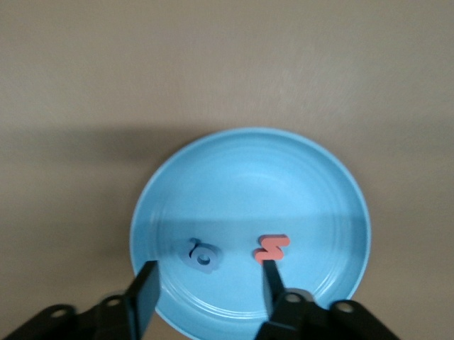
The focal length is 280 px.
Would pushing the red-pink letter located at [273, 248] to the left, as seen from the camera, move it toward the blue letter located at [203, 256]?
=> yes
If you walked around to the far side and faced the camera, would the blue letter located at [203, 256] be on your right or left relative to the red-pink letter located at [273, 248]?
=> right
